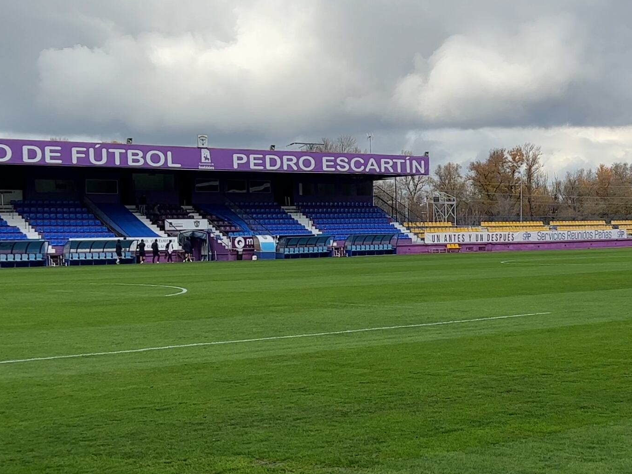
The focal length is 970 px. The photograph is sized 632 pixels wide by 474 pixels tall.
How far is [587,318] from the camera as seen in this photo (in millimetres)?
14658

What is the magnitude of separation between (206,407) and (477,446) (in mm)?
2339

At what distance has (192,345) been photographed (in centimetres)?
1180

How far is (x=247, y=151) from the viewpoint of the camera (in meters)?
58.6

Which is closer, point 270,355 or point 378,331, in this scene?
point 270,355

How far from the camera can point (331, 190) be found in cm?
6829

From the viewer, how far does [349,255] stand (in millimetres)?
54031

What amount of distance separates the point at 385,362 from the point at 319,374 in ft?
3.56

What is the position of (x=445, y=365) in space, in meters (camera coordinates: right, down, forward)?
(1.30, 1.29, 9.85)

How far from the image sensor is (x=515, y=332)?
12841 mm

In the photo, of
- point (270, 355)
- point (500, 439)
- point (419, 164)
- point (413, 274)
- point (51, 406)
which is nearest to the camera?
point (500, 439)

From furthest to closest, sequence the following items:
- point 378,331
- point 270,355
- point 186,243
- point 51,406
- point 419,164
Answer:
point 419,164 → point 186,243 → point 378,331 → point 270,355 → point 51,406

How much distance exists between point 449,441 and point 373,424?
2.41ft

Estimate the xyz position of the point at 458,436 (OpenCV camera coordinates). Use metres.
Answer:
(0.95, 1.34, 6.55)

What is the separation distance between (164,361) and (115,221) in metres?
45.5

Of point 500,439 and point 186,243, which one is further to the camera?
point 186,243

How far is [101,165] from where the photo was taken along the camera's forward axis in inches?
2076

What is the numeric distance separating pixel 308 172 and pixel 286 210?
125 inches

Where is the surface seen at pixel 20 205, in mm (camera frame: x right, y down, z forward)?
(-16453, -1780, 54095)

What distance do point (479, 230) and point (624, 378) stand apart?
57.6 metres

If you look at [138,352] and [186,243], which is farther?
[186,243]

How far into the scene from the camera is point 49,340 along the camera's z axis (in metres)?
12.4

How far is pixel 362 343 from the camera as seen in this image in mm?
11863
